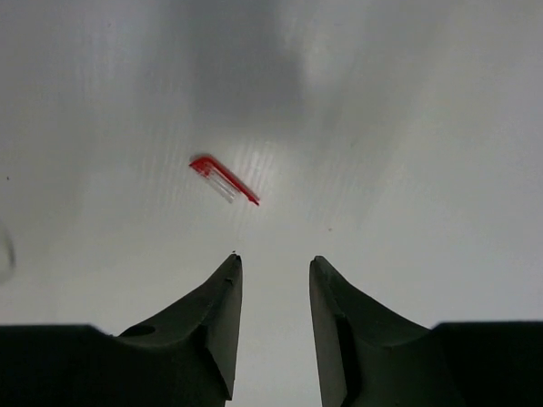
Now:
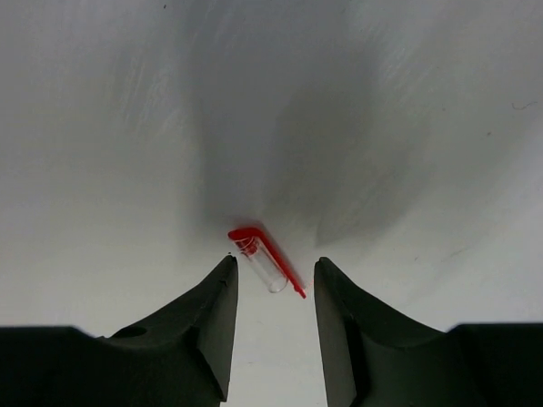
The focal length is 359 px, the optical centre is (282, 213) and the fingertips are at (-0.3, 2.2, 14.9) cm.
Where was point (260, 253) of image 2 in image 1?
[214, 174]
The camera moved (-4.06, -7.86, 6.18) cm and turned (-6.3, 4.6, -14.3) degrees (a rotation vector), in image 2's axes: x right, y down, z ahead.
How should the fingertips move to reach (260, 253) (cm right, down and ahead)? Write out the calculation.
In image 1: (214, 174)
Lens distortion: small
Without the rotation = (214, 174) rotated by (6.3, -4.6, 14.3) degrees = (199, 113)
Parallax in y = 113 − 253 = -140 px
Pixels from centre = 113 − 213 = -100 px
Depth = (focal length × move down − pixels from centre × move ahead) / parallax = (359 × (-7.86) − (-100) × 6.18) / (-140) = (-2821.74 − (-618)) / (-140) = -2203.74 / (-140) = 15.7 cm
Right of the camera = (x − centre x) × depth / focal length = (260 − 282) × 15.7 / 359 = -1.0 cm
Down from the camera = (y − centre y) × depth / focal length = (253 − 213) × 15.7 / 359 = 1.7 cm
From the fingertips = (right, down, depth) − fingertips = (-1.0, 1.7, 15.7) − (-0.3, 2.2, 14.9) = (-0.7, -0.5, 0.8) cm
Would the fingertips close on that exact spot? maybe
